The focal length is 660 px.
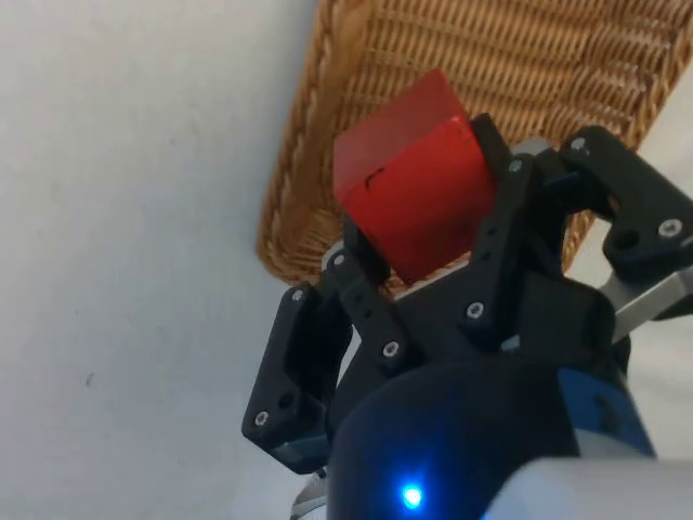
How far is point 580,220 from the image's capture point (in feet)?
1.284

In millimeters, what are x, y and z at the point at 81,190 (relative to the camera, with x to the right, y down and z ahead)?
(-168, -51, 417)

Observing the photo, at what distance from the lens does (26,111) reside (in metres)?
0.381

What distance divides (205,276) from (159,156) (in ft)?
0.323

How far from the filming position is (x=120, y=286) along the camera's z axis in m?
0.468

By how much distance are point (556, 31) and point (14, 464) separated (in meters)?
0.547

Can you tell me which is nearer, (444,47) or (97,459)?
(444,47)

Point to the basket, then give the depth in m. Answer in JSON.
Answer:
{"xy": [293, 163], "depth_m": 0.349}

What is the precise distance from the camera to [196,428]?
1.880 ft

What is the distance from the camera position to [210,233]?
1.465 ft

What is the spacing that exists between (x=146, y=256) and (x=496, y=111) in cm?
24.9

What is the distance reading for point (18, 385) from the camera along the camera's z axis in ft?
1.699

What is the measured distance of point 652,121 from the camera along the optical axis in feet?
1.154

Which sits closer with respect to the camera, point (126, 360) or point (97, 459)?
point (126, 360)

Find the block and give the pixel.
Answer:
[412,184]

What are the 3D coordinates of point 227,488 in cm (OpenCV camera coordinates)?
(-11.5, 20.7, 63.3)

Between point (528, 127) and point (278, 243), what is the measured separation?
0.169 m

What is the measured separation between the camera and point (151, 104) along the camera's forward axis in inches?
15.21

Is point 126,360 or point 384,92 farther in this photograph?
point 126,360
